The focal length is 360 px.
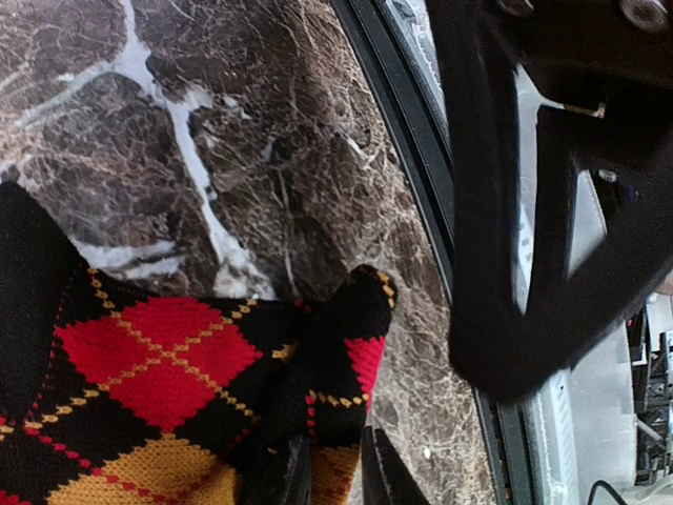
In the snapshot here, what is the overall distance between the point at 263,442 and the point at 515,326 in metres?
0.070

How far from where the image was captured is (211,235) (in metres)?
0.102

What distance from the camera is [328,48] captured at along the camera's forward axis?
0.512 ft

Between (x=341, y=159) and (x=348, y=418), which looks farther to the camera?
(x=341, y=159)

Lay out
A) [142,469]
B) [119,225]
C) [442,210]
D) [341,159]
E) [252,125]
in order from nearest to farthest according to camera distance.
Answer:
[142,469] < [119,225] < [252,125] < [341,159] < [442,210]

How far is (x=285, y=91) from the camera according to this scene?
0.133 m

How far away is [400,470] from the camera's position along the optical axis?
0.067 meters

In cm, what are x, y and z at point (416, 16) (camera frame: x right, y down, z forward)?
(6.7, -17.7, 22.4)

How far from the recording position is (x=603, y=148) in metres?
0.078

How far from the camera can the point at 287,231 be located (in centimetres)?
11.8

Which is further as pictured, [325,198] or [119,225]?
[325,198]

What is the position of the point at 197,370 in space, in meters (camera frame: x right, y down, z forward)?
(-0.032, 0.029, 0.082)

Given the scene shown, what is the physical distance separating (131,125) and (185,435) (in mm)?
88

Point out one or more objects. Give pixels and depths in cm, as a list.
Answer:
- black argyle sock (159,368): 7.7 cm

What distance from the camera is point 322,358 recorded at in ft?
0.303

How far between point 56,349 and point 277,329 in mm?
59

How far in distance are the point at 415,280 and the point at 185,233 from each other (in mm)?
96

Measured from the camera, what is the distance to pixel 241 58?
12.4 cm
